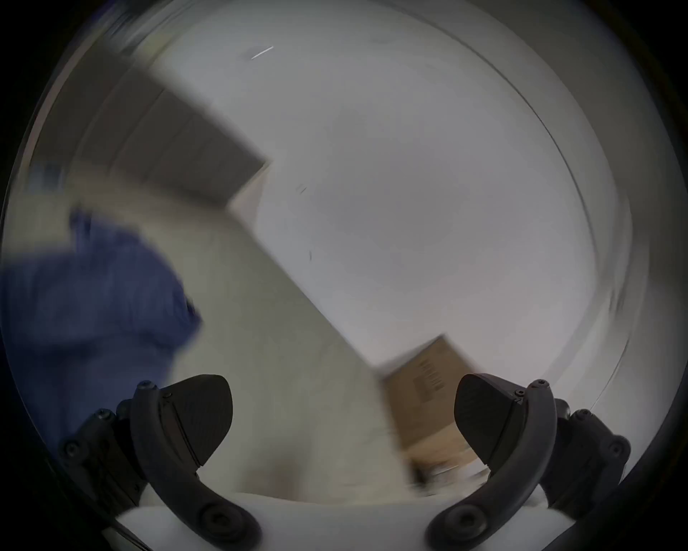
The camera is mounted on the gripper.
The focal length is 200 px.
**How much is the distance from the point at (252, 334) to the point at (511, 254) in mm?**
1586

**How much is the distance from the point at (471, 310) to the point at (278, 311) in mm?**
1186

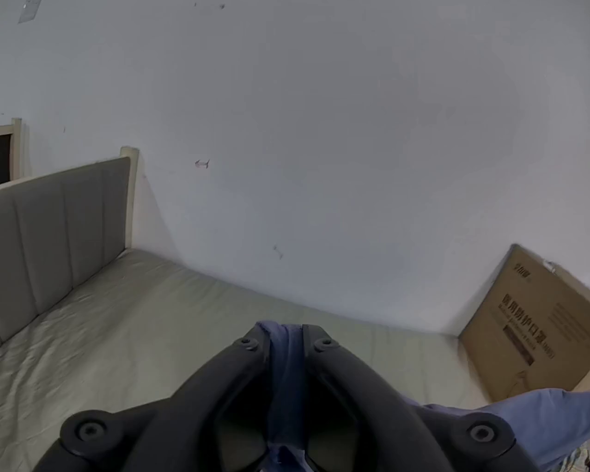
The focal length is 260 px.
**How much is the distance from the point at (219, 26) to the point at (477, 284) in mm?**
1335

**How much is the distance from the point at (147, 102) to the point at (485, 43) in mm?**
1191

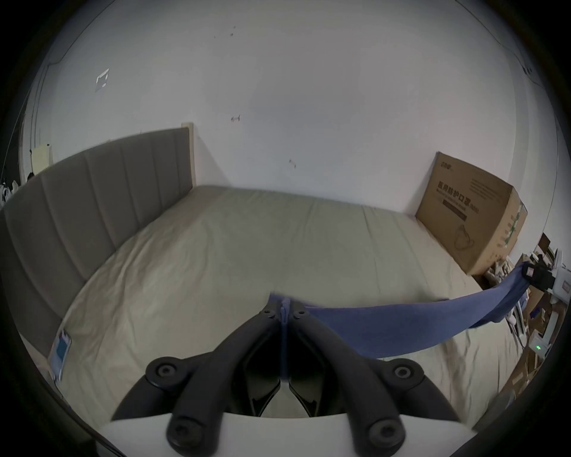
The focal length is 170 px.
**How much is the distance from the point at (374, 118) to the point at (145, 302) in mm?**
1172

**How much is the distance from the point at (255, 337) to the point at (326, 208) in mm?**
799

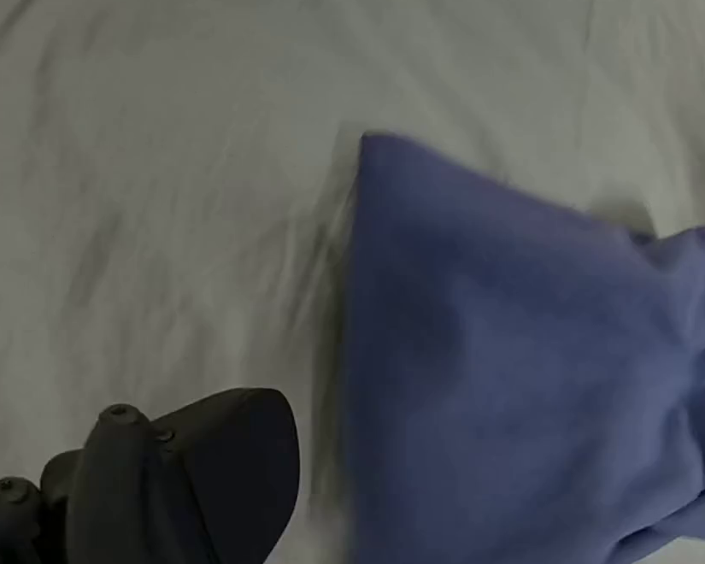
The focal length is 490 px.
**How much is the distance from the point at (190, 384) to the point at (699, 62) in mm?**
425

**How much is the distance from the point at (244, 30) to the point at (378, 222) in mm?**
79

